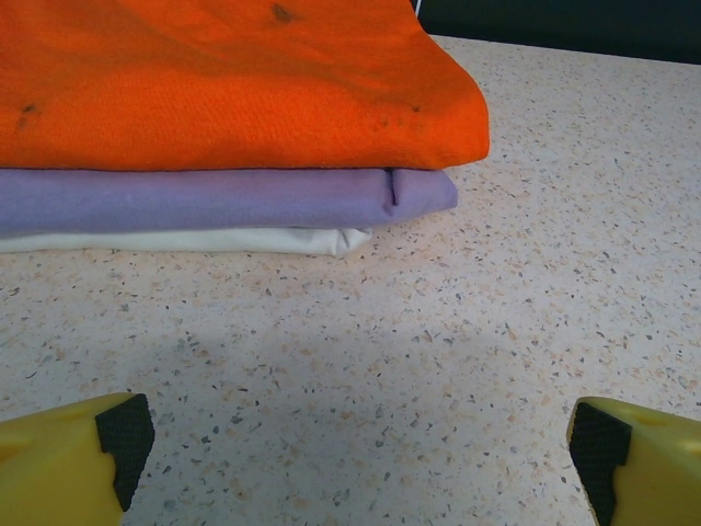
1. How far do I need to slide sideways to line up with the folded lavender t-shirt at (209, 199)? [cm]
6.2 centimetres left.
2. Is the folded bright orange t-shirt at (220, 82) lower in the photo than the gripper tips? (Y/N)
N.
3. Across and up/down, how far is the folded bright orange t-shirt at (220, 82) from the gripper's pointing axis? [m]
0.056 metres left, 0.060 metres up.
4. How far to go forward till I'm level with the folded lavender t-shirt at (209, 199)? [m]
0.102 metres.
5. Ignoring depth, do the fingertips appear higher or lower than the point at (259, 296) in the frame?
Lower.
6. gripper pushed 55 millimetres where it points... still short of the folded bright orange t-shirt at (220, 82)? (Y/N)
Y.
